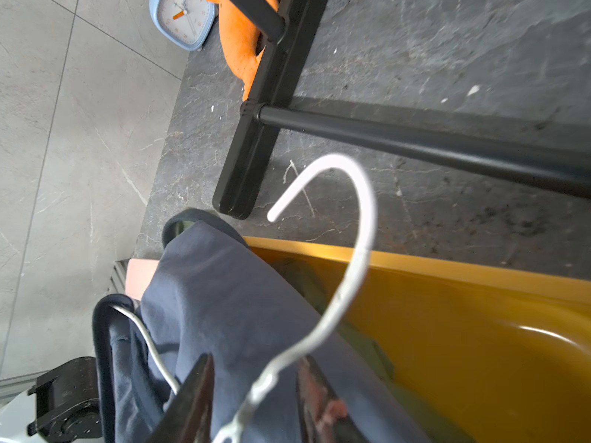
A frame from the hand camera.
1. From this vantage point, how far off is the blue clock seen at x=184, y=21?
390 mm
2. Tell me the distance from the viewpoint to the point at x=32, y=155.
391 mm
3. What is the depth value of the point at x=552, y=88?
169 mm
